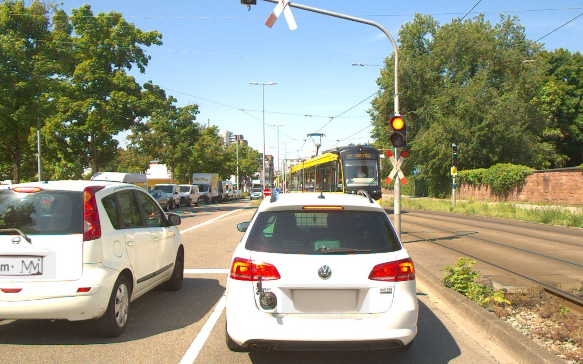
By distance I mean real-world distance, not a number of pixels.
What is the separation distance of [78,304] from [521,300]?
5.43 metres

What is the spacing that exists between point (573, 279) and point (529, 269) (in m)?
0.99

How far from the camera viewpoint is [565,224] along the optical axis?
1765 cm

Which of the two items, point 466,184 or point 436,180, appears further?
point 436,180

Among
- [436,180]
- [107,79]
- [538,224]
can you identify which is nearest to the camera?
[538,224]

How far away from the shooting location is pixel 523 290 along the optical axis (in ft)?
24.4

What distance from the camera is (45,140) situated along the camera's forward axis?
3016 centimetres

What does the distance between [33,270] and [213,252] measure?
314 inches

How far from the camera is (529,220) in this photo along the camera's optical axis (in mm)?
20210

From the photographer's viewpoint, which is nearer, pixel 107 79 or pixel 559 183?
pixel 559 183

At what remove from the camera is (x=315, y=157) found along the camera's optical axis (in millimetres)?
38897

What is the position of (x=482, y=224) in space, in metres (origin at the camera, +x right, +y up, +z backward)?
(6.73, -1.44, -19.36)

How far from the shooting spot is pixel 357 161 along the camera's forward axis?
30.1 m

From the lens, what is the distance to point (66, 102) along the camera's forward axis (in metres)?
31.3

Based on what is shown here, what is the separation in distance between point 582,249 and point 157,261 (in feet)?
29.5

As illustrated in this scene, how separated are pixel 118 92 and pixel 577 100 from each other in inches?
2565

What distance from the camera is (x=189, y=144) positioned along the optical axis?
186ft

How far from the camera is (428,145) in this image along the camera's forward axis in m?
52.2

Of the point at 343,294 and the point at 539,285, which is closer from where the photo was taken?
the point at 343,294

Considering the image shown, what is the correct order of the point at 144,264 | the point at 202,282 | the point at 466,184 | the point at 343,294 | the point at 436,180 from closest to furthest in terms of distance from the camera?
the point at 343,294, the point at 144,264, the point at 202,282, the point at 466,184, the point at 436,180

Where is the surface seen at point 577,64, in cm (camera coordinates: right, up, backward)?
(4094, 1606, -7840)

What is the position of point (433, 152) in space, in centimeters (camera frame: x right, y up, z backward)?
(1339, 262, -5200)

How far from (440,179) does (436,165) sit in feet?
4.50
